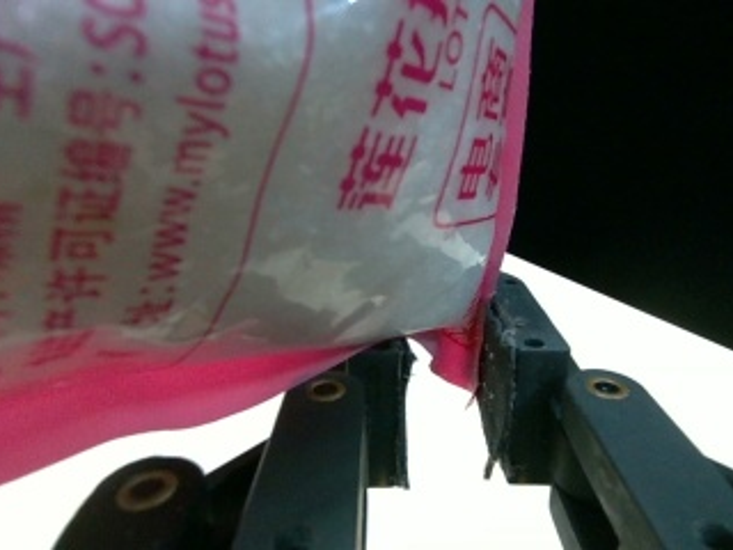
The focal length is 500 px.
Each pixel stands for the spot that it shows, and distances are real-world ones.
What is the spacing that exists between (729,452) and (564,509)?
0.579 ft

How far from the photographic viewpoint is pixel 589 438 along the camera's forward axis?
0.060 meters

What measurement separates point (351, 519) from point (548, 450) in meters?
0.039

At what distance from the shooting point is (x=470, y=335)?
9.2 centimetres

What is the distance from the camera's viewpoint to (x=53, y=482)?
15.3 cm

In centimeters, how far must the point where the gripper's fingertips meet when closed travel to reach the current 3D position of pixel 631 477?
6.3

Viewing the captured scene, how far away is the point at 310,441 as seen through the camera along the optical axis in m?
0.063

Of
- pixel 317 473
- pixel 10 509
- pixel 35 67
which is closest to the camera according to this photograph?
pixel 35 67

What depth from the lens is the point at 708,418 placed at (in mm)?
208

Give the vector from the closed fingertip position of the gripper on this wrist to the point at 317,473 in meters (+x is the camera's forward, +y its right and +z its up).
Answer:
(-0.054, -0.023, -0.016)

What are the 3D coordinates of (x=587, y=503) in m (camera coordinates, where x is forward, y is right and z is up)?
(0.066, 0.031, -0.031)

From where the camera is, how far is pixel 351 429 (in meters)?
0.064

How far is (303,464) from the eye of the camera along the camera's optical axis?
0.059 m

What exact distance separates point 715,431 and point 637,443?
0.192 m

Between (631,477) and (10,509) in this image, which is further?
(10,509)

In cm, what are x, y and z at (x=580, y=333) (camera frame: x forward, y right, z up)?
(25.4, 11.3, -3.1)

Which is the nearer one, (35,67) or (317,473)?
(35,67)

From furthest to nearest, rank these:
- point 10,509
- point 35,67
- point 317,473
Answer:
point 10,509 > point 317,473 > point 35,67

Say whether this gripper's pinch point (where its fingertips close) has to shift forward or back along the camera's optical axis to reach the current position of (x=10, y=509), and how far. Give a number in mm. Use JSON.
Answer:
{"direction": "forward", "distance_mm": 33}

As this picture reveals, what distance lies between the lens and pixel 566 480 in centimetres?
7.0

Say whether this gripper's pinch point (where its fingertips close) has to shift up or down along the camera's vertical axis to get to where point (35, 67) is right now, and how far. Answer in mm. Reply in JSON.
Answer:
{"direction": "up", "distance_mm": 21}

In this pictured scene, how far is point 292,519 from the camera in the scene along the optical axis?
5.1 centimetres

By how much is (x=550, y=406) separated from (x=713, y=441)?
0.582 ft

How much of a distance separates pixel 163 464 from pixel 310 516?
20mm

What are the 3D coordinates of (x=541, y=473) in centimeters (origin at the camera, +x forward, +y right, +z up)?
(7.8, 2.8, -3.2)

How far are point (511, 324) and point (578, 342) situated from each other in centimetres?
18.9
